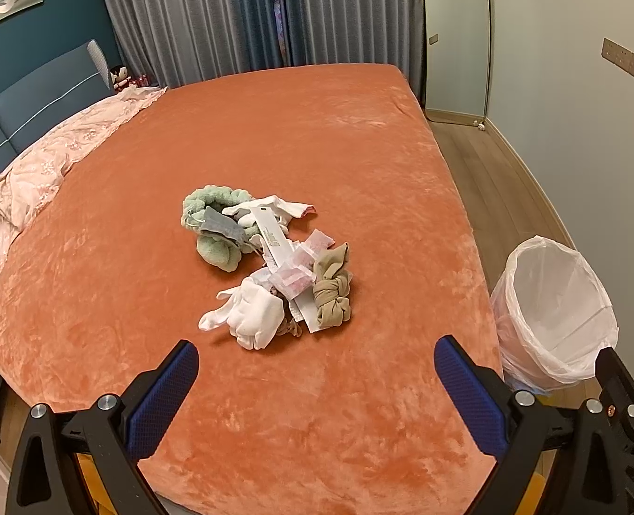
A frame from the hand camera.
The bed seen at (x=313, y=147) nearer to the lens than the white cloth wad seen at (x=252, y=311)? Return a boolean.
False
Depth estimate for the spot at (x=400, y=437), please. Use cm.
That's 27.5 cm.
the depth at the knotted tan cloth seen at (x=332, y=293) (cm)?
Its depth is about 36.9 cm.
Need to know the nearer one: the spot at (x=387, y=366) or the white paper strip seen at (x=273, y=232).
Closer: the spot at (x=387, y=366)
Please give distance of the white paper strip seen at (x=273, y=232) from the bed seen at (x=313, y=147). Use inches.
About 14.0 in.
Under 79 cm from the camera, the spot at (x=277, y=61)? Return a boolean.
False
